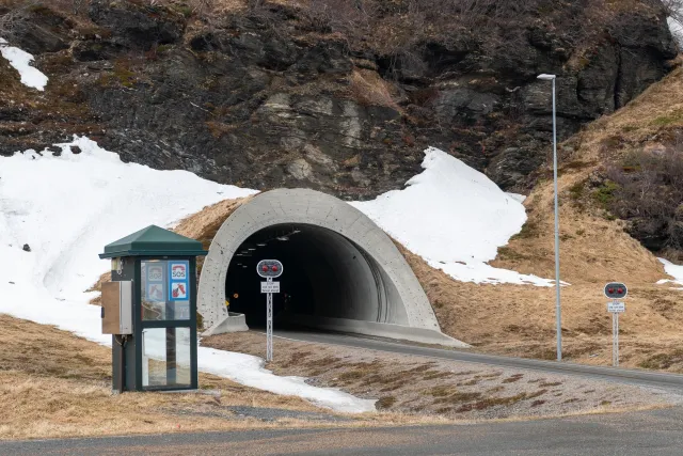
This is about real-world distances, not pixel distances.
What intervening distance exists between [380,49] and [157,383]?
163 ft

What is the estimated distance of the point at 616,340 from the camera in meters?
26.1

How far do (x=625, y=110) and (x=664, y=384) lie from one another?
49389mm

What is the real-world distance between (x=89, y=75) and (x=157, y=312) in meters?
41.7

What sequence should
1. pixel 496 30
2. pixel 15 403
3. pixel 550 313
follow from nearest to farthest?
pixel 15 403 < pixel 550 313 < pixel 496 30

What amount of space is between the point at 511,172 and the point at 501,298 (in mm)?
22418

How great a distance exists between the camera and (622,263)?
47688 millimetres

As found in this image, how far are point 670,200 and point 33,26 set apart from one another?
39815 millimetres

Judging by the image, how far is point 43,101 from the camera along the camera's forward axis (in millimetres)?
52312

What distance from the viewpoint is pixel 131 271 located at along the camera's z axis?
16.4 m

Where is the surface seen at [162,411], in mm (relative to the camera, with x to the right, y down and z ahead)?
(-2874, 2951, 14547)

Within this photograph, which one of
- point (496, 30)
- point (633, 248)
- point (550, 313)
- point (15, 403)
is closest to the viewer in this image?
point (15, 403)

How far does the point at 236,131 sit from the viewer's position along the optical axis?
178 ft

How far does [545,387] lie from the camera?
18734 mm

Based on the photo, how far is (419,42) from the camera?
209 feet

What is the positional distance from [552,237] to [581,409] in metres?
35.0

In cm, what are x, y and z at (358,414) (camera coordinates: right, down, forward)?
(29, 330, 1598)

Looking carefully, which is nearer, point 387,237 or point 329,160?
point 387,237

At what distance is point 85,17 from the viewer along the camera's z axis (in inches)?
2301

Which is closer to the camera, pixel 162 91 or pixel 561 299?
pixel 561 299

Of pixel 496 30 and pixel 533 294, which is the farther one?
pixel 496 30

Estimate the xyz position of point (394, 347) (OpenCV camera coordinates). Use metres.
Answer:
(1.77, 4.00, 30.31)

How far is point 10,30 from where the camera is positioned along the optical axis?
55156mm
